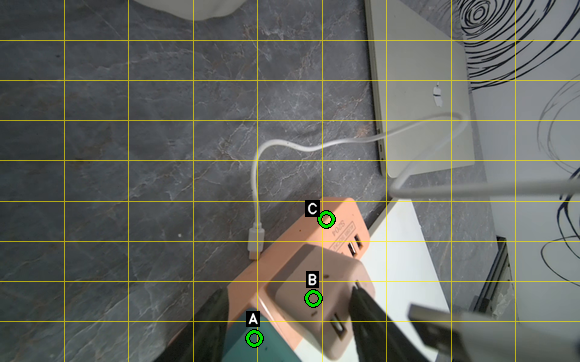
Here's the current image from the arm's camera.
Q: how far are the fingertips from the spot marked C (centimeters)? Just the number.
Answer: 7
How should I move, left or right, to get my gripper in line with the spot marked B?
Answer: right
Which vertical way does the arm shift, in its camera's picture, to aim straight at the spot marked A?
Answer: down
